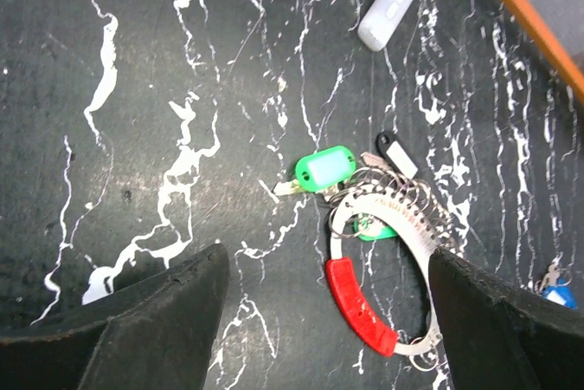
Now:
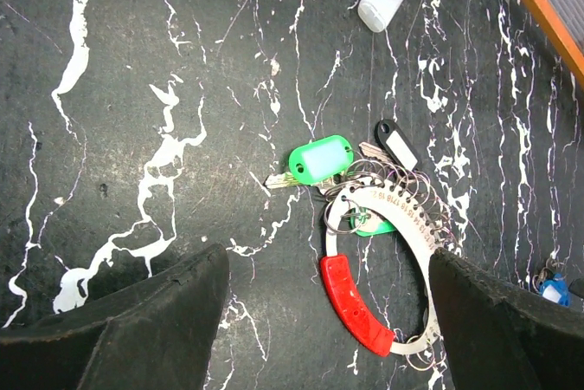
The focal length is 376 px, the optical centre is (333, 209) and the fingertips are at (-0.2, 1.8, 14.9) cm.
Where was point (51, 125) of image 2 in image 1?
[83, 138]
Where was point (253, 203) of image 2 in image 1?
[263, 209]
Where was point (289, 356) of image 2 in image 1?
[297, 354]
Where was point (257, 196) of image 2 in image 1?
[266, 202]
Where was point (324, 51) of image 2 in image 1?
[327, 69]
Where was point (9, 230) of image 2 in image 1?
[46, 232]
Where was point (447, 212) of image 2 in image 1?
[447, 219]
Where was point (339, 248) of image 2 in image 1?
[344, 252]
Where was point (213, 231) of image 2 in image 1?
[225, 235]
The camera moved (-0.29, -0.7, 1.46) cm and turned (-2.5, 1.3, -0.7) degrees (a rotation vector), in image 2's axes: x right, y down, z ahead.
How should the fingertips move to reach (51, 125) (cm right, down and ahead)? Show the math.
In image 1: (83, 138)
Lens distortion: small
Corrected for the turn = (83, 138) rotated by (2.5, -1.3, 0.7) degrees = (69, 116)
Parallax in x = 69 − 51 = 18 px
Pixels from centre = 69 − 333 = -264 px
Depth = (focal length × move right − pixels from centre × move ahead) / parallax = (376 × (-0.29) − (-264) × 1.46) / 18 = (-109.04 − (-385.44)) / 18 = 276.4 / 18 = 15.4 cm
Right of the camera ≈ -11.8 cm
Down from the camera ≈ -3.5 cm
Offset = (right, down, depth) − fingertips = (-11.8, -3.5, 15.4) − (-0.2, 1.8, 14.9) = (-11.6, -5.3, 0.5) cm
Is that point where the fingertips would close? no
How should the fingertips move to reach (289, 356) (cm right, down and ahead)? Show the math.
In image 1: (297, 354)
Lens distortion: small
Corrected for the turn = (297, 354) rotated by (2.5, -1.3, 0.7) degrees = (287, 335)
Parallax in y = 335 − 356 = -21 px
Pixels from centre = 335 − 209 = 126 px
Depth = (focal length × move down − pixels from centre × move ahead) / parallax = (376 × (-0.7) − 126 × 1.46) / (-21) = (-263.2 − 183.96) / (-21) = -447.16 / (-21) = 21.3 cm
Right of the camera = (x − centre x) × depth / focal length = (289 − 333) × 21.3 / 376 = -2.5 cm
Down from the camera = (y − centre y) × depth / focal length = (356 − 209) × 21.3 / 376 = 8.3 cm
Offset = (right, down, depth) − fingertips = (-2.5, 8.3, 21.3) − (-0.2, 1.8, 14.9) = (-2.3, 6.5, 6.4) cm
Is that point where the fingertips would close? no
